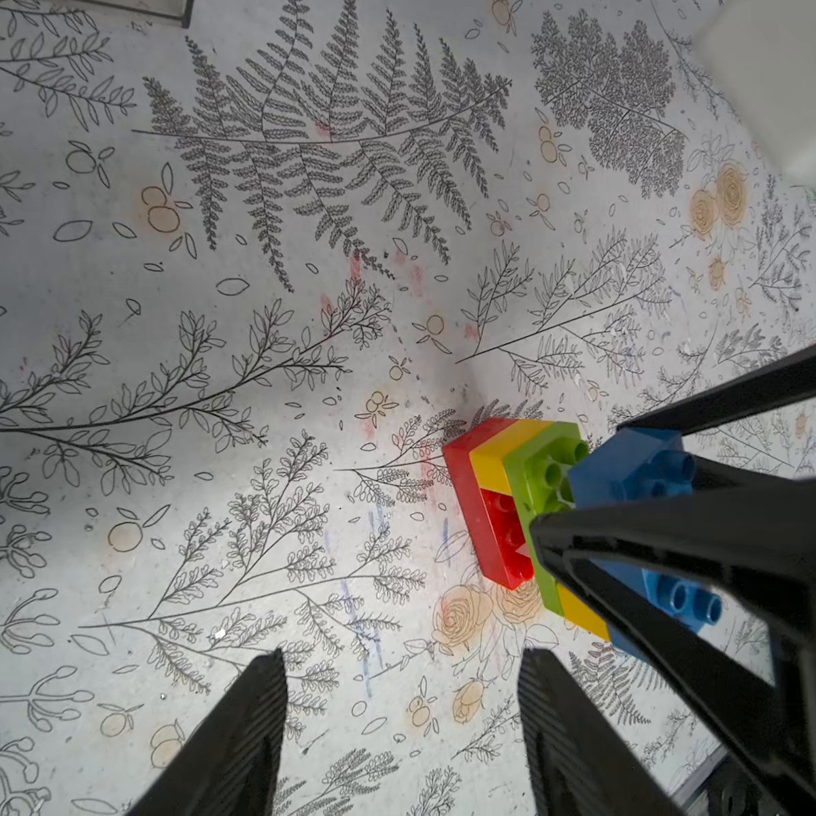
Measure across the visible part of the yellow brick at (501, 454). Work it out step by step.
Real span ≈ 3.2 cm
Edges: (482, 488), (521, 420)
Apparent span = √((521 - 482)² + (488 - 420)²) = 78 px
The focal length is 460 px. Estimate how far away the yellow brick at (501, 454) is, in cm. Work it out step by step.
Depth = focal length · real span / apparent span = 460 · 3.2 / 78 = 18.9 cm
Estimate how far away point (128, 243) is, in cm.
14.0
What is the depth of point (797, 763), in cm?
8.4
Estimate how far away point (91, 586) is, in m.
0.139
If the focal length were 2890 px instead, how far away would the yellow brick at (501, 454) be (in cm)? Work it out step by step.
Depth = focal length · real span / apparent span = 2890 · 3.2 / 78 = 118.6 cm
